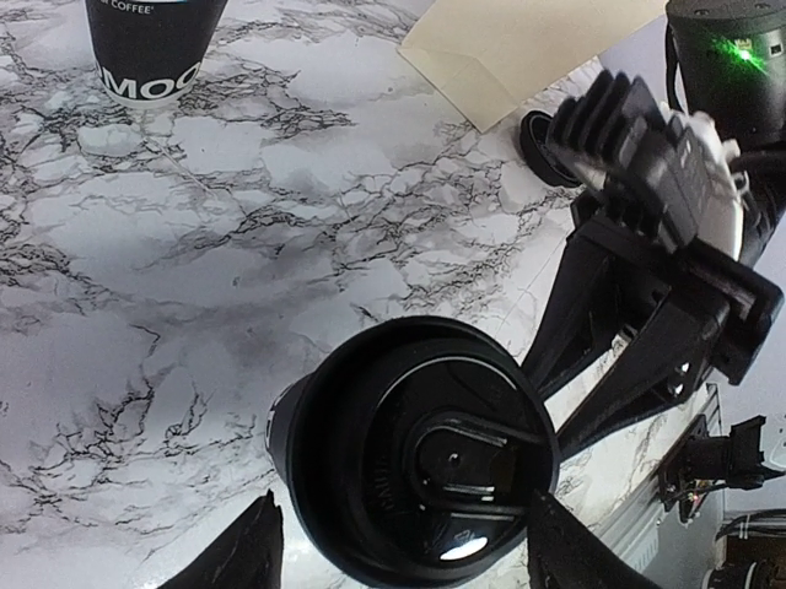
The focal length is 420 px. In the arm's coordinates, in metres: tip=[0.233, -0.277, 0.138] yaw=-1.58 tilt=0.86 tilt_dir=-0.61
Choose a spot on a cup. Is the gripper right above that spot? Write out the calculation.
Cup: pixel (151, 43)
Spot straight below the gripper: (382, 509)
Error right in the picture ≈ -0.093 m
Error up in the picture ≈ 0.184 m
Picture right, in the arm's axes = (cos(yaw), sin(yaw)) = (cos(-1.58), sin(-1.58)) = (-0.009, -1.000)
Picture up, in the arm's axes = (-sin(yaw), cos(yaw)) = (1.000, -0.009)
Move = error right × picture right + error up × picture up = -0.093 × (-0.009, -1.000) + 0.184 × (1.000, -0.009) = (0.185, 0.091) m
Goal = tip + move = (0.233, -0.277) + (0.185, 0.091) = (0.418, -0.186) m
Length of the move = √(0.185² + 0.091²) = 0.206 m
Lined up (within 0.02 m)? 0.206 ≥ 0.02, so no
